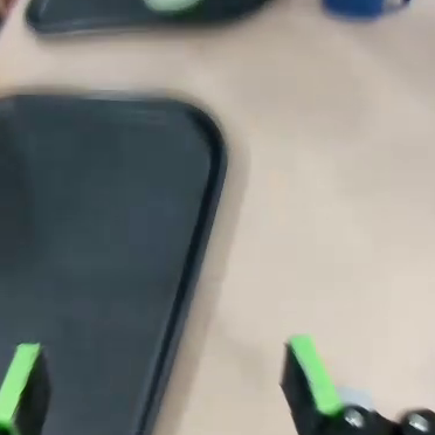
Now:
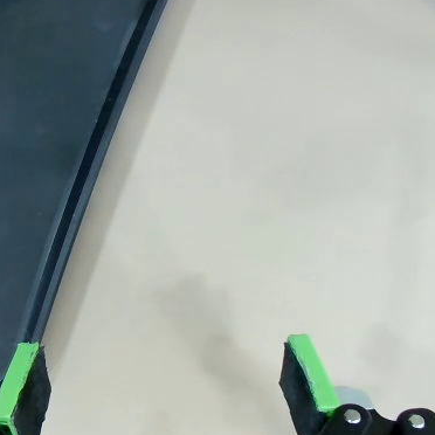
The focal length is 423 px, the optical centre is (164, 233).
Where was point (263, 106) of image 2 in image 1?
[317, 267]
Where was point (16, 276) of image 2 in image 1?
[116, 429]
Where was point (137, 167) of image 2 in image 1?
[214, 334]
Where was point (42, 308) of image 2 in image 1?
out of view
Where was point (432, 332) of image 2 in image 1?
out of view
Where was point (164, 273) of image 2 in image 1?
[243, 421]
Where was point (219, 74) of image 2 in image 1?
[276, 243]
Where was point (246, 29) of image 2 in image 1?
[295, 197]
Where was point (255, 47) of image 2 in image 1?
[305, 213]
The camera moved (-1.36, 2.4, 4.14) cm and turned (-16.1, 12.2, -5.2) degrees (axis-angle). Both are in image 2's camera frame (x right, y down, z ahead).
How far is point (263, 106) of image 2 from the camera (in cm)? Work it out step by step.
Match in image 1: (317, 267)
Lens distortion: too large to triangulate
Depth ≈ 22.2 cm
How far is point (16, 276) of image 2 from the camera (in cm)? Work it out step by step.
Match in image 1: (116, 429)
Lens distortion: too large to triangulate
Depth ≈ 22.8 cm
